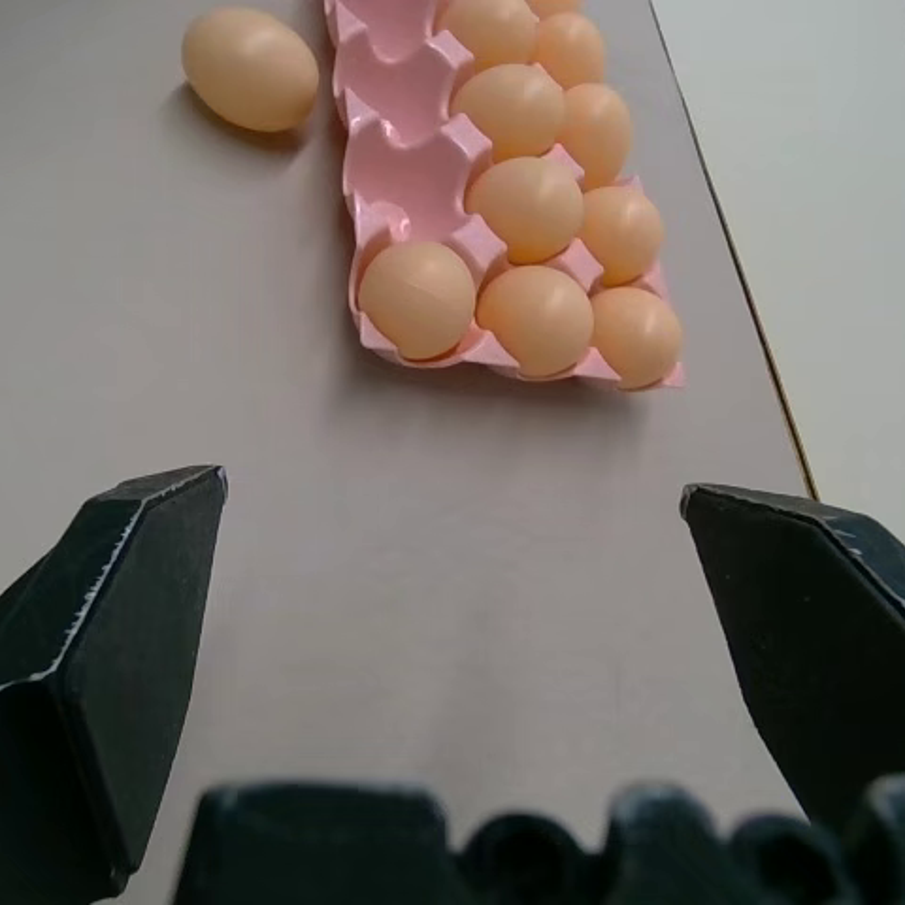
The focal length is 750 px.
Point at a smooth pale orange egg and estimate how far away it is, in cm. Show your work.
Position in the image: (538, 312)
Opposite edges: (503, 275), (578, 360)
Apparent span = √((578 − 503)² + (360 − 275)²) = 113 px
Actual span ≈ 3.9 cm
Depth = focal length × actual span ÷ apparent span = 750 × 3.9 ÷ 113 = 25.9 cm
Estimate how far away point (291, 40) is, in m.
0.262
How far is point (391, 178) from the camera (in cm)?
26.7
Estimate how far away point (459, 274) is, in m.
0.237
